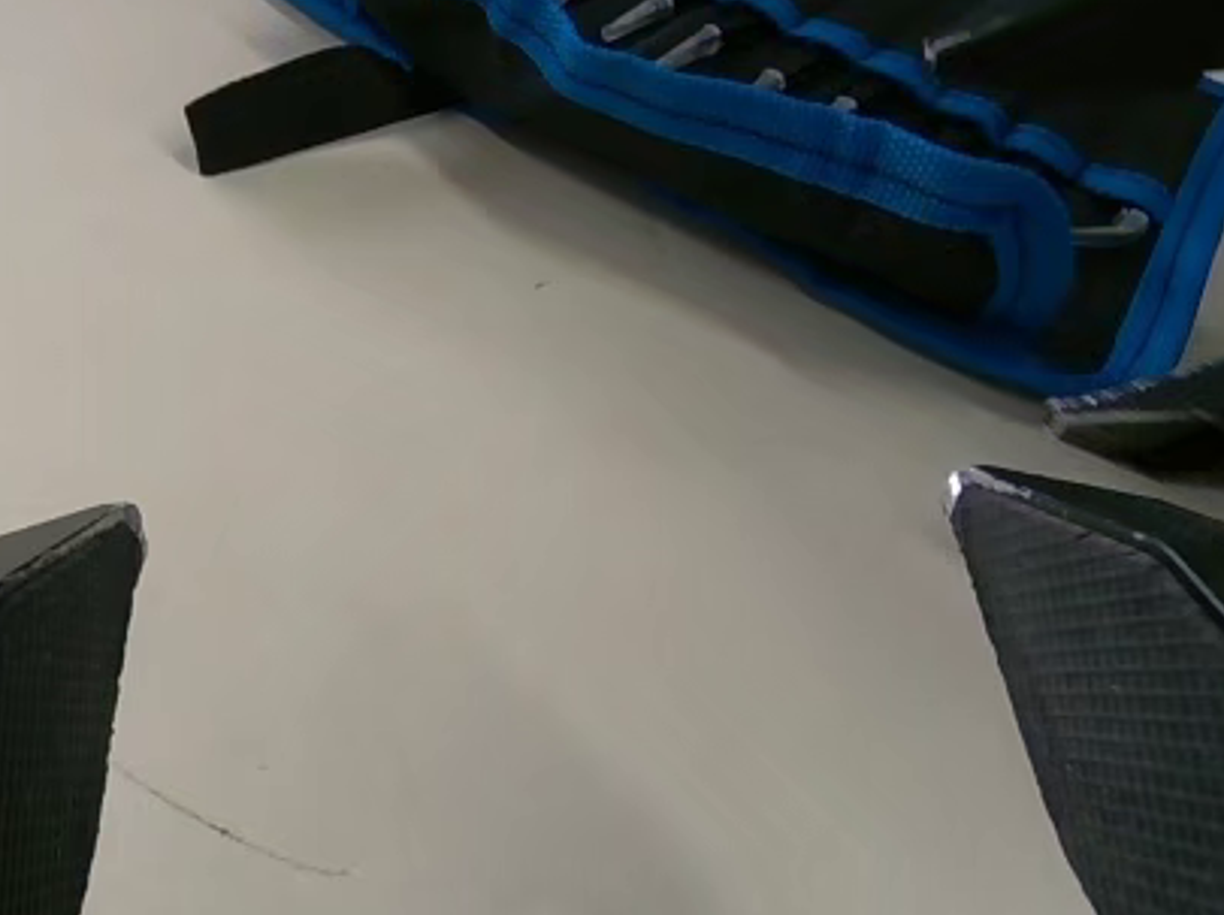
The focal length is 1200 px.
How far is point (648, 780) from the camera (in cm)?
14.6
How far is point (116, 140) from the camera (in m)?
0.218
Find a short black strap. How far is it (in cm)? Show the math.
Position in the image: (340, 92)
Endpoints: (305, 58), (329, 140)
Size in the image = sqrt((329 - 305)^2 + (140 - 58)^2) = 85 px
Actual size ≈ 1.7 cm
Distance from the camera = focal length * actual size / size in the image = 1200 * 1.7 / 85 = 24.0 cm
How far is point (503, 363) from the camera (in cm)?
19.6
